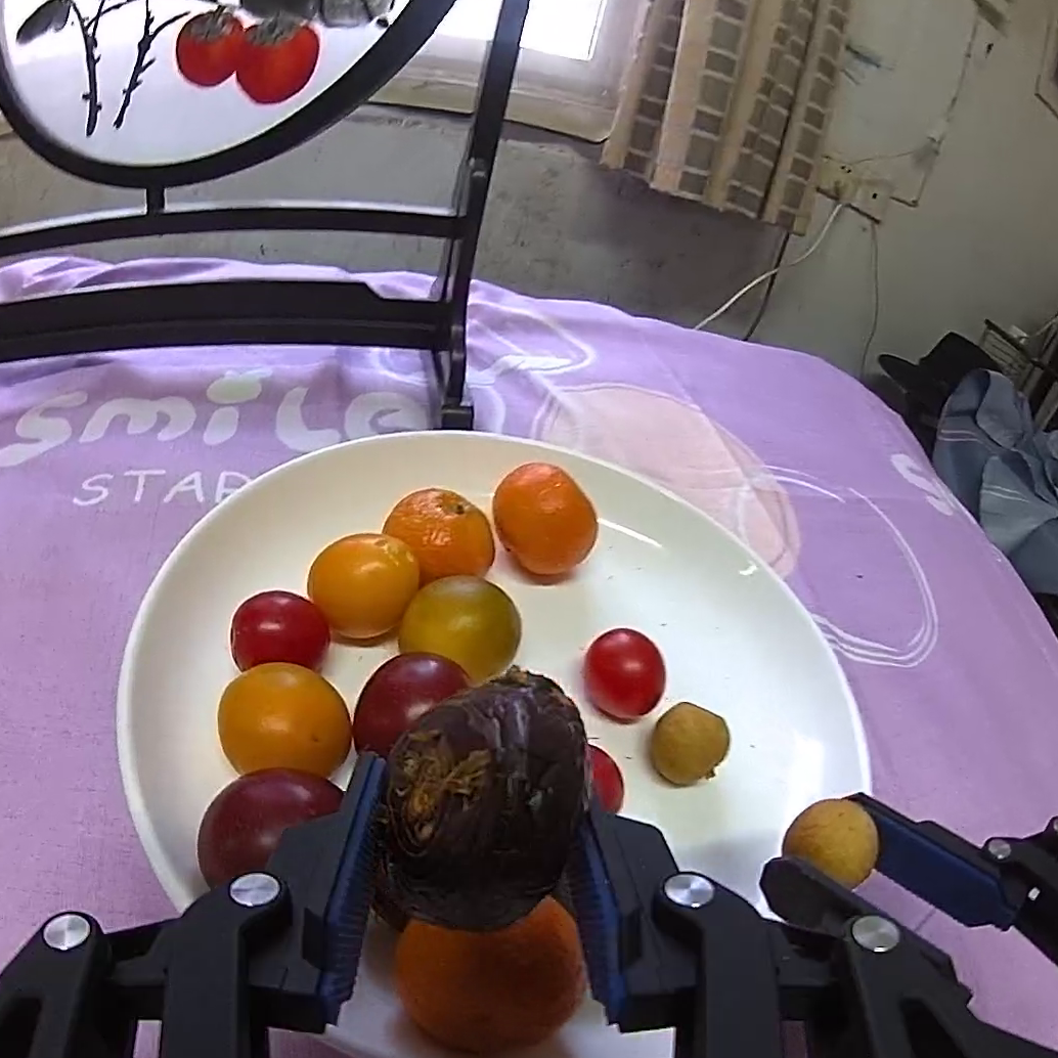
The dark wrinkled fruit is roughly 3.4 centimetres across.
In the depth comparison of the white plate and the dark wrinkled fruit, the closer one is the dark wrinkled fruit.
